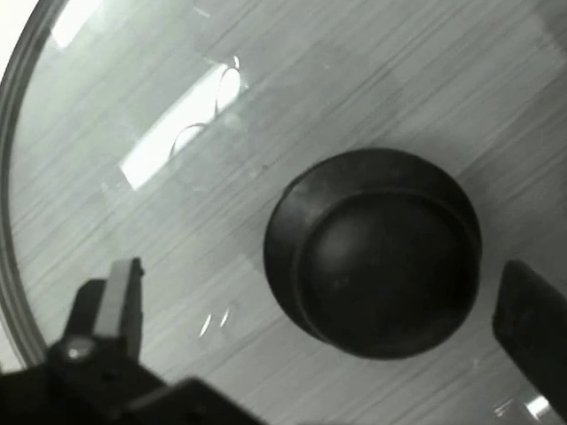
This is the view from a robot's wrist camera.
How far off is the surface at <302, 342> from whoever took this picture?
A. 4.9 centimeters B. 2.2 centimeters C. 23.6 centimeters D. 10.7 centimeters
C
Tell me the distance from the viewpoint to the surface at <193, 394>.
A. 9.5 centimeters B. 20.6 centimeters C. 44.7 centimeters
A
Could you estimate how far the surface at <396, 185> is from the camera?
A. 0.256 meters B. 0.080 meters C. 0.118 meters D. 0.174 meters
D
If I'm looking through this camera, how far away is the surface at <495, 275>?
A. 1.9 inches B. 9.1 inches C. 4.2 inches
B
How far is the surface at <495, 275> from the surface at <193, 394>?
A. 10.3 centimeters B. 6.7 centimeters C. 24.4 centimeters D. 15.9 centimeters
D
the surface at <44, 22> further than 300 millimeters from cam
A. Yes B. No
B
